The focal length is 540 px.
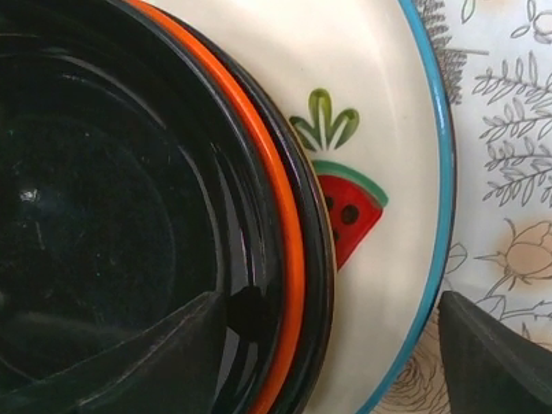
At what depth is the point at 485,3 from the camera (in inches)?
5.97

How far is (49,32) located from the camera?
148 millimetres

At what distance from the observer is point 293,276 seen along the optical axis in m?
0.134

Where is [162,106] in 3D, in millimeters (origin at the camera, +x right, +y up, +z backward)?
(-29, 26, -144)

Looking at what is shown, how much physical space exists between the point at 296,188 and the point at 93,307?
77 millimetres

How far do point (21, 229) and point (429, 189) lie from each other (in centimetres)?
12.5

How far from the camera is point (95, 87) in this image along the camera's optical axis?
15.4 cm

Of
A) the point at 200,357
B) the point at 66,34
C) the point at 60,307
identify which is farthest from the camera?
the point at 60,307

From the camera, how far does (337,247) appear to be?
15.5cm

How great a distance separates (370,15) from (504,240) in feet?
0.244

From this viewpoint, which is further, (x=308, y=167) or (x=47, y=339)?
(x=47, y=339)

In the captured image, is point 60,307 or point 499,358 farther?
point 60,307

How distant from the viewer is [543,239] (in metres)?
0.148

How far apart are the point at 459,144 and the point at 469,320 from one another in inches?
2.48

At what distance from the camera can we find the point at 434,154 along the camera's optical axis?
0.133 meters

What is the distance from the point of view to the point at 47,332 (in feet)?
0.582

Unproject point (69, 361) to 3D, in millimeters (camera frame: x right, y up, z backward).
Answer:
(-65, -49, -175)

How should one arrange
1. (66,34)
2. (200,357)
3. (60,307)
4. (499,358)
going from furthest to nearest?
(60,307), (66,34), (200,357), (499,358)

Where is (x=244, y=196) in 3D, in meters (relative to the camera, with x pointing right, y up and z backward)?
(-0.007, 0.002, -0.134)

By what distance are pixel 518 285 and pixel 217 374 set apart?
0.090 meters

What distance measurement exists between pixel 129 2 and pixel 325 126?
59 mm

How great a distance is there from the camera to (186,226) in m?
0.151

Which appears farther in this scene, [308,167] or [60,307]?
[60,307]
